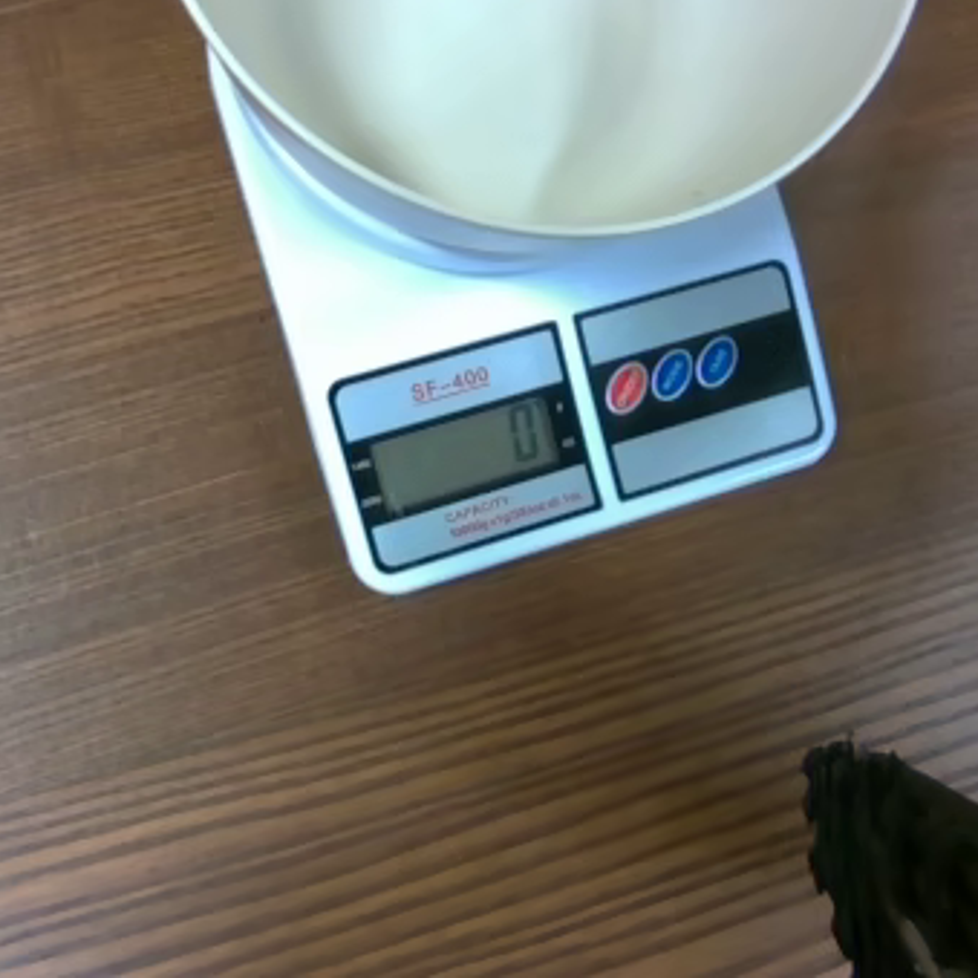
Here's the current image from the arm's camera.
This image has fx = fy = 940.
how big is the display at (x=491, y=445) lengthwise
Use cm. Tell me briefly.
About 5.0 cm, I think.
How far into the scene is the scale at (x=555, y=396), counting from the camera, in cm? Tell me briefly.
I'd estimate 26.6 cm.
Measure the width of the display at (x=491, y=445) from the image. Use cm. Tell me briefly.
That'd be about 2.0 cm.
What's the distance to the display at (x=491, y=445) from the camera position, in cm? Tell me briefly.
Depth: 26.4 cm.
